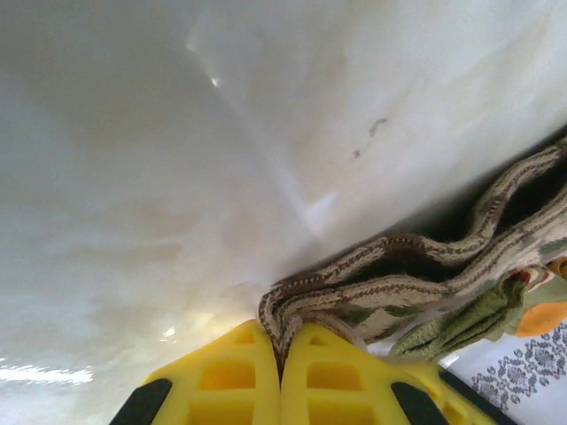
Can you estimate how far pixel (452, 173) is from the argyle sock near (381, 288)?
3.4 centimeters
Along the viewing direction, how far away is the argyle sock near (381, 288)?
9.1 centimeters
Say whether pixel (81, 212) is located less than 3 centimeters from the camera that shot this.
No
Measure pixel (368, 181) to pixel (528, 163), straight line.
5.8 centimeters
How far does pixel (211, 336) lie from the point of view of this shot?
9.1 centimeters
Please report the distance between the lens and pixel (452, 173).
8.6 centimeters
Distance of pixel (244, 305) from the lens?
8.6 centimeters
